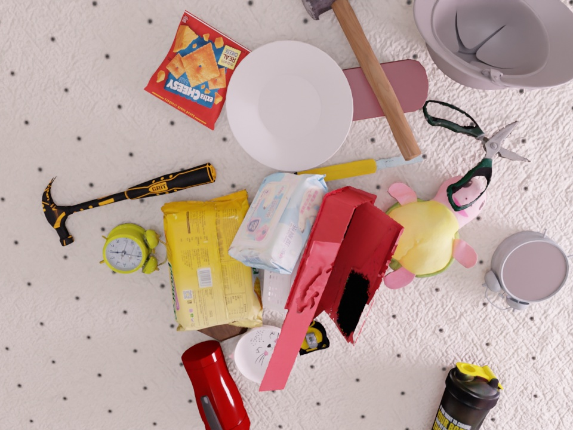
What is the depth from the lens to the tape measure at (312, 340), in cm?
102.2
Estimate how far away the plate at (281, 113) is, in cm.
88.3
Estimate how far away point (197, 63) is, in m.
0.874
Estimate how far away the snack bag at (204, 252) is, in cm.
95.0
